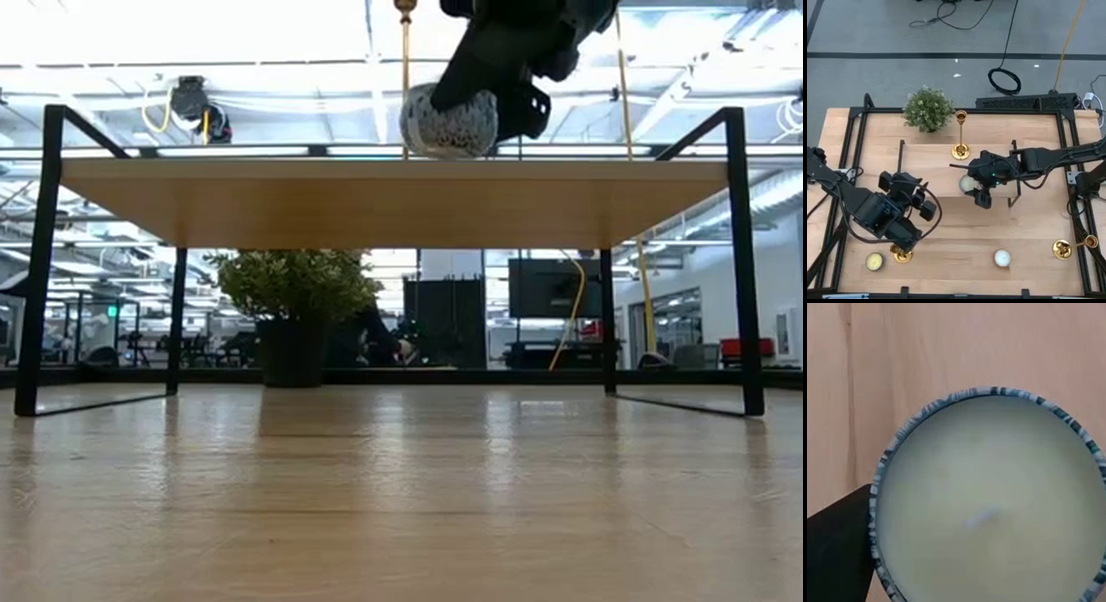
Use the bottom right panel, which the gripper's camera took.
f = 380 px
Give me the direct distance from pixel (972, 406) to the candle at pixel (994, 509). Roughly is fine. 1 inch.
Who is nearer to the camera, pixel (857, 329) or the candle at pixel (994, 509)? The candle at pixel (994, 509).
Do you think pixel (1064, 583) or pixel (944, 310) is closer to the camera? Pixel (1064, 583).
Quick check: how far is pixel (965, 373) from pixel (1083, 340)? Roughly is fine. 2 inches.
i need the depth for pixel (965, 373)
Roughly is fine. 6 inches.
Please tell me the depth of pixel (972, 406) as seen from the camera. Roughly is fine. 4 inches.
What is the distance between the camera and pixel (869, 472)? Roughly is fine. 12 inches.
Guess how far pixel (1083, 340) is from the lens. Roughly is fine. 6 inches.
